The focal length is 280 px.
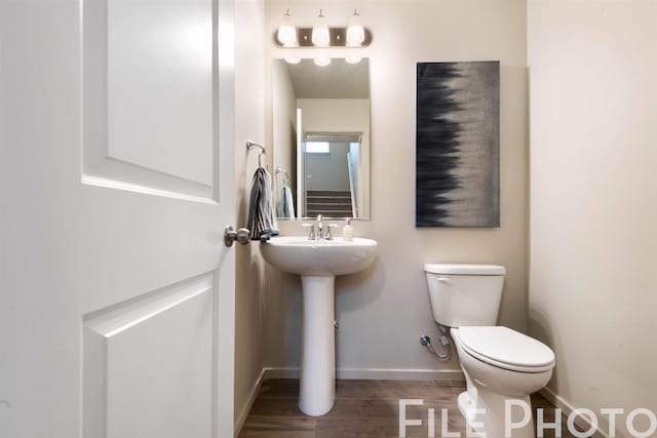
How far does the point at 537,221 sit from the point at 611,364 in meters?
0.71

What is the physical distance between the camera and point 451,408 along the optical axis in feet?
4.51

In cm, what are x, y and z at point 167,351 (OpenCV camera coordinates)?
(-30, 25, 51)

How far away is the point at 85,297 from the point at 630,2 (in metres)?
1.88

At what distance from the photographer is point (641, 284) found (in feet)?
3.33

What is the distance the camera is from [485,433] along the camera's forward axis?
3.81 ft

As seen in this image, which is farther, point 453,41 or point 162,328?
point 453,41

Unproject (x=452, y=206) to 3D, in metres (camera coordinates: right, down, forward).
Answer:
(0.72, -0.07, 1.62)

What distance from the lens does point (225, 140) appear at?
0.74 meters

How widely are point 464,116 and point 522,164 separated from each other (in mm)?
446

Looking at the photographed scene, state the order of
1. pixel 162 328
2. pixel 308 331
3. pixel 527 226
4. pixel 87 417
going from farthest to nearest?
1. pixel 527 226
2. pixel 308 331
3. pixel 162 328
4. pixel 87 417

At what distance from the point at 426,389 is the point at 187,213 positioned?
1.60m

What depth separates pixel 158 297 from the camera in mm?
495

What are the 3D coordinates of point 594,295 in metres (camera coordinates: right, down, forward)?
(1.14, 0.33, 1.18)

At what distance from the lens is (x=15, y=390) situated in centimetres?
28

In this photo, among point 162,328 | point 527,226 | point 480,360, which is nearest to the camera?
point 162,328

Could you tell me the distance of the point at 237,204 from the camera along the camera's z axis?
4.15 ft

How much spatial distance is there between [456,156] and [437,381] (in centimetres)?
131

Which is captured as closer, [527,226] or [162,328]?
[162,328]

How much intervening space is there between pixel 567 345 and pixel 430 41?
1.76 m

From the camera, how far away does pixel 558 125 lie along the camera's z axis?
1.39 m

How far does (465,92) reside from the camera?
161 centimetres
